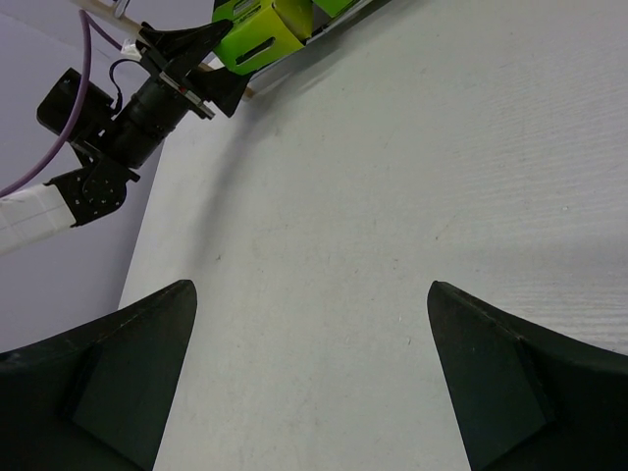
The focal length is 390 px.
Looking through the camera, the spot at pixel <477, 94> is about twenty-six centimetres away.
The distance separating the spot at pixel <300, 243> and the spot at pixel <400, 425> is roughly eighteen centimetres.
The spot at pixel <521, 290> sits twenty centimetres from the camera.
